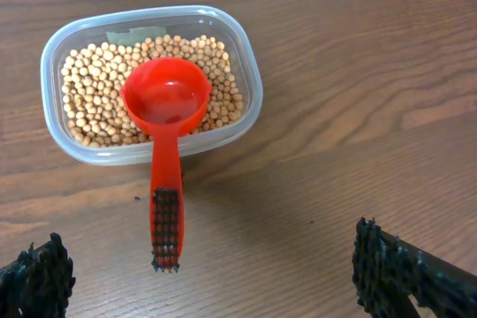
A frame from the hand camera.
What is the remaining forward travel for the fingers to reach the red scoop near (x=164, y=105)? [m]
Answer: about 0.161m
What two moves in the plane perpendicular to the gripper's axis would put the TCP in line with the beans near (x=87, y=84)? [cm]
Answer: left: 9.2cm, up: 3.0cm
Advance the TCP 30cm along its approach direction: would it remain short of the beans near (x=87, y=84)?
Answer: nope
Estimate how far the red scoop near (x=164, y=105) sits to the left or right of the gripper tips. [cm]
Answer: left: 3.3cm
